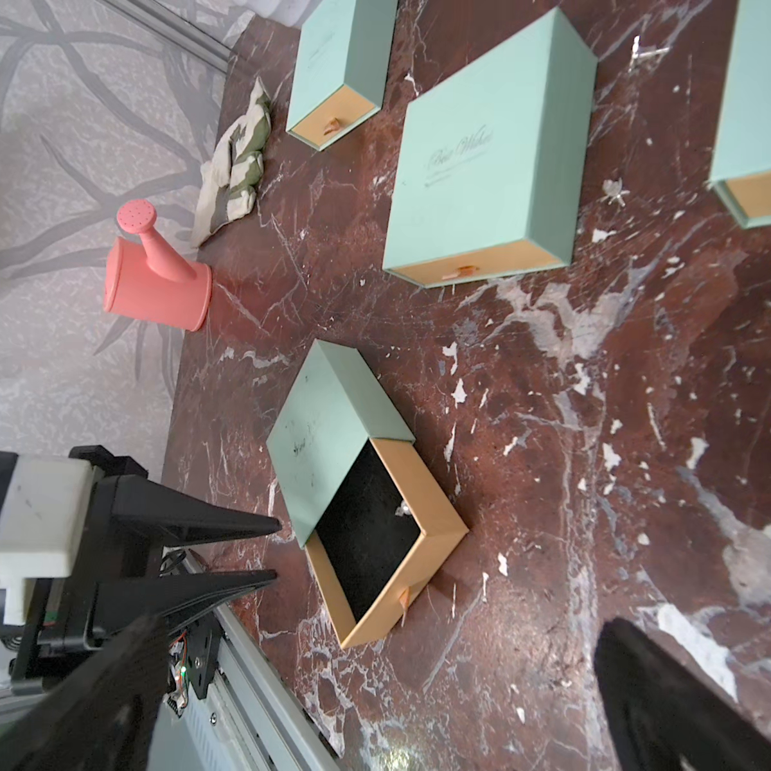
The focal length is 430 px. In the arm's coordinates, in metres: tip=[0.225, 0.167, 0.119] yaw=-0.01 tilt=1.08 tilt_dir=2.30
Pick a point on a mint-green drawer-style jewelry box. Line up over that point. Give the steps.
Mint-green drawer-style jewelry box: pixel (346, 30)
Going straight down, the gripper lands at: (615, 583)
Error right in the image: about -0.129 m
Error up in the image: about 0.339 m
Image right, in the arm's axes = (cos(yaw), sin(yaw)) = (cos(-0.01), sin(-0.01)) = (1.000, -0.010)
Image up, in the arm's axes = (-sin(yaw), cos(yaw)) = (0.010, 1.000)
Move = error right * image right + error up * image up = -0.129 * (1.000, -0.010) + 0.339 * (0.010, 1.000) = (-0.126, 0.340) m
Target = tip + move = (0.225, 0.167) + (-0.126, 0.340) = (0.099, 0.507) m
Length of the move = sqrt((-0.126)^2 + 0.340^2) = 0.363 m
Lined up before moving (within 0.02 m)? 0.363 >= 0.02, so no
